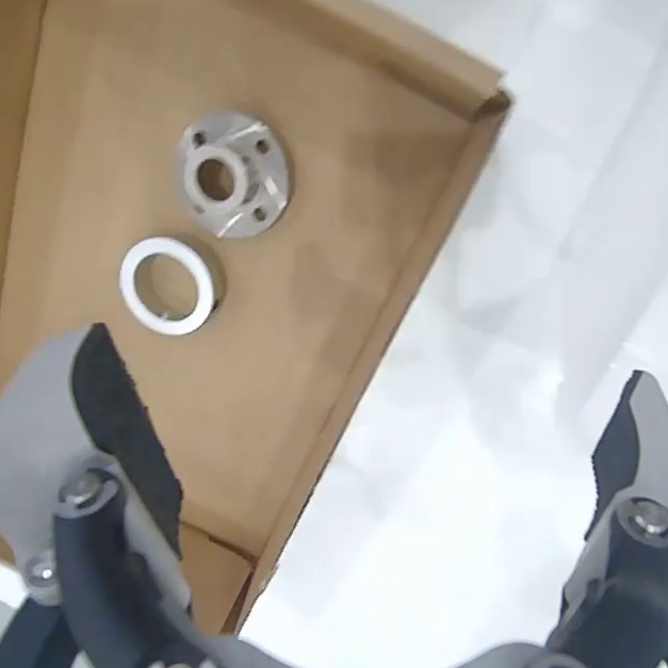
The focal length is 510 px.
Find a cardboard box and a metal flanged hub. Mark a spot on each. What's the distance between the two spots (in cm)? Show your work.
Cardboard box: pixel (302, 135), depth ≈ 22.5 cm
Metal flanged hub: pixel (234, 172), depth ≈ 21.6 cm
Gap in the image plane ≈ 3.4 cm
Depth gap = 22.5 − 21.6 = 0.9 cm
Distance = √(gap in the image plane² + depth gap²) = √(3.4² + 0.9²) = 3.5 cm
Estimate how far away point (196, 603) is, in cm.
29.1
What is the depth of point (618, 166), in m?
0.214
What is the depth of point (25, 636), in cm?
7.9
